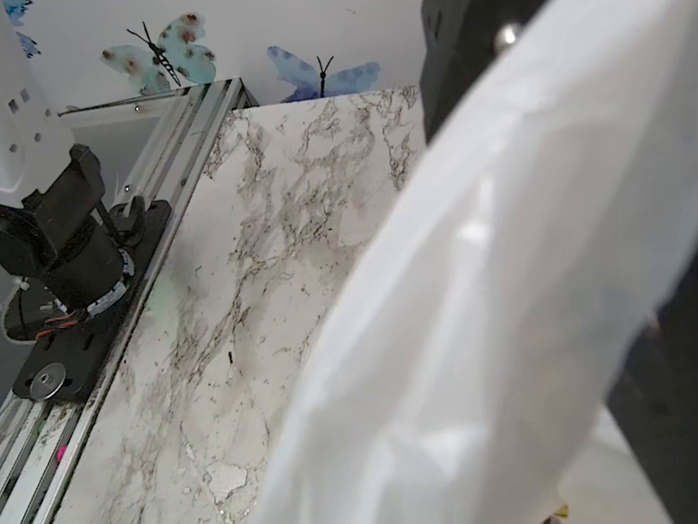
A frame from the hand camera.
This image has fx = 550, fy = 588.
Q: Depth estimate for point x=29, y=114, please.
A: 34.8 cm
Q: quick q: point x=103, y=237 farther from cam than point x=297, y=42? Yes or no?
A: no
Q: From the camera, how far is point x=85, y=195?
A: 42.1 cm
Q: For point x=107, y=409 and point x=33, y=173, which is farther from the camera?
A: point x=107, y=409
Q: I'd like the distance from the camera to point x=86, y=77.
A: 69.8 cm
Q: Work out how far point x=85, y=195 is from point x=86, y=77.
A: 35.9 cm
